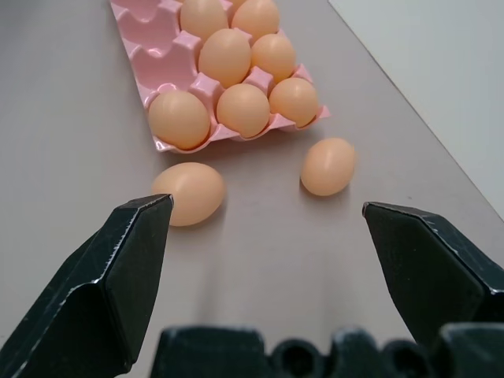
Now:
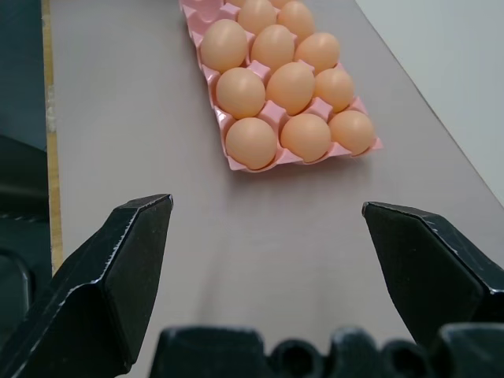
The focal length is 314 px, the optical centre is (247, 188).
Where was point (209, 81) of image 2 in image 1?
[131, 55]
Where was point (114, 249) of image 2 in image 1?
on the gripper
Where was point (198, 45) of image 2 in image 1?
[118, 17]
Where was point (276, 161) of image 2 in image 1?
[210, 138]
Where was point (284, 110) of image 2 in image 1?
[218, 82]
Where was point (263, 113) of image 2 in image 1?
[194, 86]
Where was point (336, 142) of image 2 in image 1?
[278, 113]
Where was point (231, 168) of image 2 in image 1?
[158, 149]
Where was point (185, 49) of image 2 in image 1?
[110, 26]
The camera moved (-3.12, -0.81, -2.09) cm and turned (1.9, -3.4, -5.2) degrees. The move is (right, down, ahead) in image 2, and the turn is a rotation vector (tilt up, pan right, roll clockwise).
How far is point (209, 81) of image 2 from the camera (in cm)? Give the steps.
Same point in image 1: (131, 55)
Lens distortion: small
Corrected for the turn = (131, 55) rotated by (-1.9, 3.4, 5.2) degrees = (165, 61)
Shift in x = 165 - 209 = -44 px
Pixels from centre = 165 - 247 = -82 px
Depth = (focal length * move right - pixels from centre * move ahead) / shift = (314 * (-3.12) - (-82) * (-2.09)) / (-44) = (-979.68 - 171.38) / (-44) = -1151.06 / (-44) = 26.2 cm
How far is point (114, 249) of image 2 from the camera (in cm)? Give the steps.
Same point in image 1: it moves with the camera, so can't triangulate
Depth by eye: about 6.2 cm
